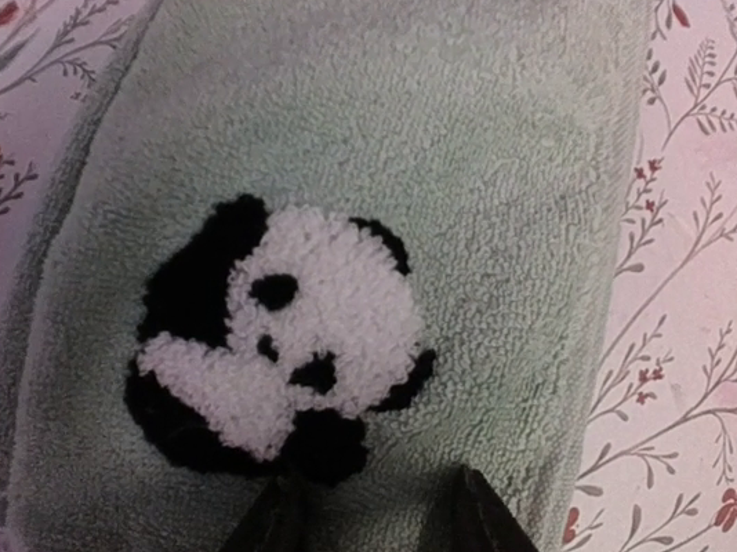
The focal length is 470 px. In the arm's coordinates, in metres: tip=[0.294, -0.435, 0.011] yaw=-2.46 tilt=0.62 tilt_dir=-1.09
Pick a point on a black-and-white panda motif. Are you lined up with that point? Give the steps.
Black-and-white panda motif: pixel (279, 333)
Going straight down, the gripper lands at: (379, 489)
Gap right in the picture ≈ -0.020 m
Gap up in the picture ≈ 0.034 m
Picture right, in the arm's axes = (cos(yaw), sin(yaw)) = (cos(-2.46), sin(-2.46)) = (-0.777, -0.630)
Picture up, in the arm's axes = (-sin(yaw), cos(yaw)) = (0.630, -0.777)
Move = gap right × picture right + gap up × picture up = -0.020 × (-0.777, -0.630) + 0.034 × (0.630, -0.777) = (0.037, -0.014) m
Goal = tip + move = (0.294, -0.435) + (0.037, -0.014) = (0.331, -0.449) m
Length of the move = √(0.037² + (-0.014)²) = 0.040 m
Lined up (within 0.02 m)? 0.040 ≥ 0.02, so no
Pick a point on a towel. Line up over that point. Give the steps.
Towel: pixel (432, 82)
Going straight down, the gripper lands at: (379, 489)
Gap right in the picture ≈ 0.011 m
Gap up in the picture ≈ 0.090 m
Picture right, in the arm's axes = (cos(yaw), sin(yaw)) = (cos(-2.46), sin(-2.46)) = (-0.777, -0.630)
Picture up, in the arm's axes = (-sin(yaw), cos(yaw)) = (0.630, -0.777)
Move = gap right × picture right + gap up × picture up = 0.011 × (-0.777, -0.630) + 0.090 × (0.630, -0.777) = (0.048, -0.077) m
Goal = tip + move = (0.294, -0.435) + (0.048, -0.077) = (0.342, -0.512) m
Length of the move = √(0.048² + (-0.077)²) = 0.091 m
Lined up already (within 0.02 m)? 0.091 ≥ 0.02, so no
